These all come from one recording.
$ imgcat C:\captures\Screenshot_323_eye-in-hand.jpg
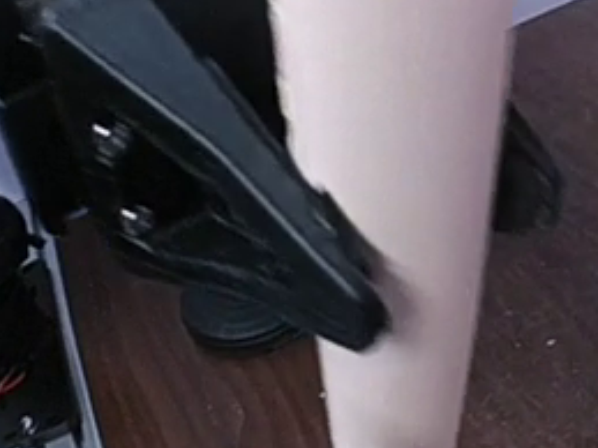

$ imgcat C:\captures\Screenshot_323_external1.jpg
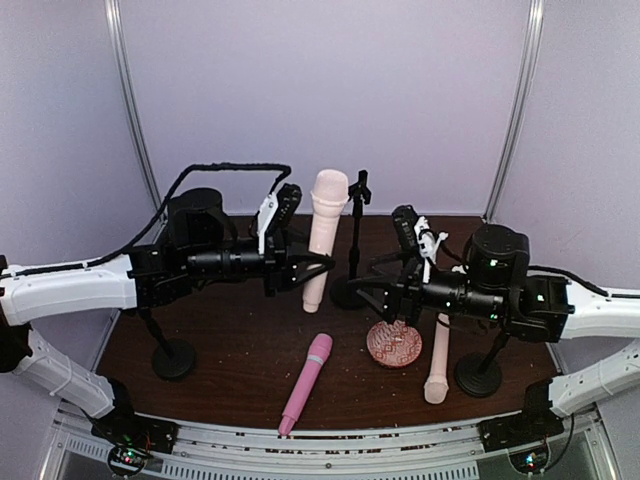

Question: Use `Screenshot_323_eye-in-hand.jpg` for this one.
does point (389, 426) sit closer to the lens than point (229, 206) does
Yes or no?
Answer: no

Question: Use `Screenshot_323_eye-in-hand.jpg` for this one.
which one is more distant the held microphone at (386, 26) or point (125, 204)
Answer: point (125, 204)

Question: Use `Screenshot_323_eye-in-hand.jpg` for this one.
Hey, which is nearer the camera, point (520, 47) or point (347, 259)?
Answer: point (347, 259)

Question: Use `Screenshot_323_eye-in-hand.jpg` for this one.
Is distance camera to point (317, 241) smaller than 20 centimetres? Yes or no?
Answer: yes

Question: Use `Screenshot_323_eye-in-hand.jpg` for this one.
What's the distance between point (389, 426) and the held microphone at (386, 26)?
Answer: 9 centimetres

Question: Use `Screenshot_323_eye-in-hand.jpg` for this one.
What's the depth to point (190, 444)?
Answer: 50 centimetres

